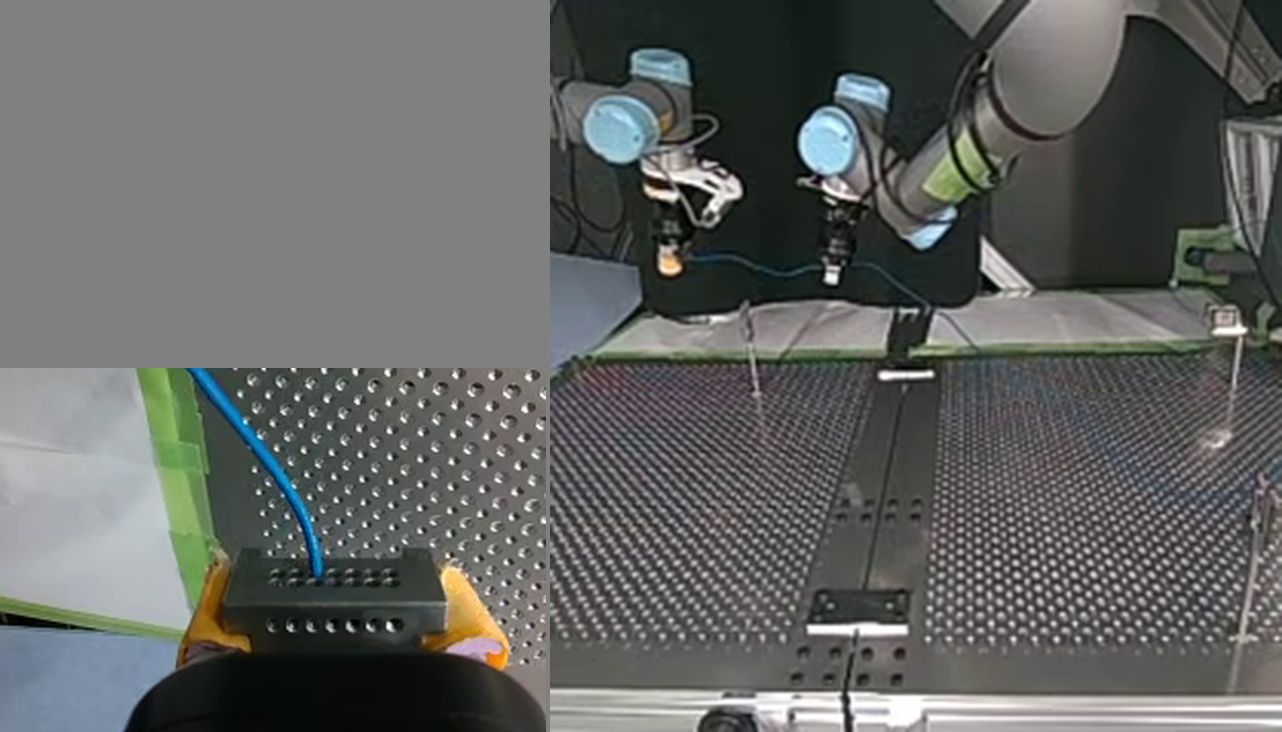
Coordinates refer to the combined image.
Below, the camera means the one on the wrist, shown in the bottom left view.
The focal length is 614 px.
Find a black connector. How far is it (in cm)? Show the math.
Position in the image: (334, 589)
Endpoints: (224, 600), (444, 600)
Size in pixels = 444 - 224 = 220 px
Actual size ≈ 4.0 cm
Depth = focal length * actual size / size in pixels = 614 * 4.0 / 220 = 11.2 cm
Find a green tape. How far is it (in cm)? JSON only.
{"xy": [175, 446], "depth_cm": 45.2}
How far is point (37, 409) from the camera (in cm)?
48.2
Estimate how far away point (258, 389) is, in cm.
40.2
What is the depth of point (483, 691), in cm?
8.0
